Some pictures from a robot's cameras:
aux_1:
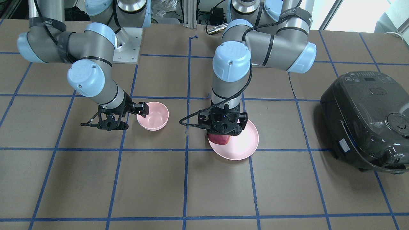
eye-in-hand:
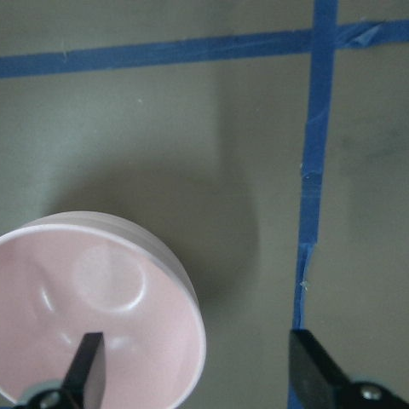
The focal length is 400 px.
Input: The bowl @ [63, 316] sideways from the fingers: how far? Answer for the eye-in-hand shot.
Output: Roughly 7.6 cm to the left for the bowl @ [63, 316].
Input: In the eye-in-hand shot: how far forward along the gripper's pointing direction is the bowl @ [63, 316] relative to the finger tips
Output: Still 8.3 cm.
